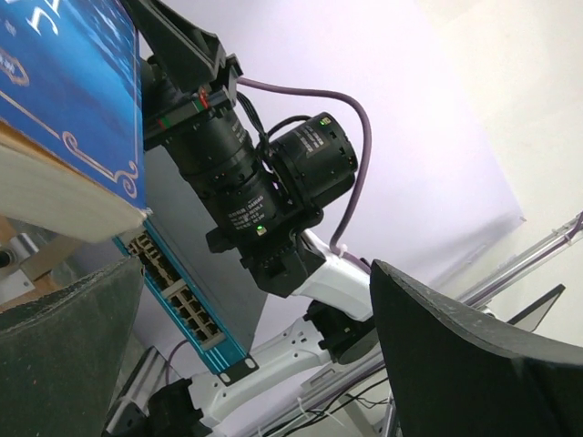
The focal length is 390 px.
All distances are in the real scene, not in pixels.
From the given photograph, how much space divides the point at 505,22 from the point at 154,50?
910mm

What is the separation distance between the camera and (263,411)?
0.87m

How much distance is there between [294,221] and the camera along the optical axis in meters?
0.34

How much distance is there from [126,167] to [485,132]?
92.4cm

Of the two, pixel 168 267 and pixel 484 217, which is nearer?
pixel 168 267

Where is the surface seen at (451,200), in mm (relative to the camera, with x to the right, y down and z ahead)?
(361, -40, 909)

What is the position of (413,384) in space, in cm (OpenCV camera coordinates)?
(3.2, 4.4, 10.5)

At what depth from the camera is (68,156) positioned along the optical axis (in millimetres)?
113

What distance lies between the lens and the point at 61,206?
4.87 inches

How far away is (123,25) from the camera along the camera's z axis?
0.597ft

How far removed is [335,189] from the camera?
333 millimetres

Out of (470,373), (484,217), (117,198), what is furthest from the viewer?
(484,217)

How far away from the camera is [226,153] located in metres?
0.27

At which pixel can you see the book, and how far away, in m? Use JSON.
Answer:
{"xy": [22, 82], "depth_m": 0.104}

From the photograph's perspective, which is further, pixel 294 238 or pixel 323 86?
pixel 323 86

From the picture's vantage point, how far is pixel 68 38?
0.13 meters

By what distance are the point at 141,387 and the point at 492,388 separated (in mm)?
756

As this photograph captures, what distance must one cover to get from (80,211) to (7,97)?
0.04 meters
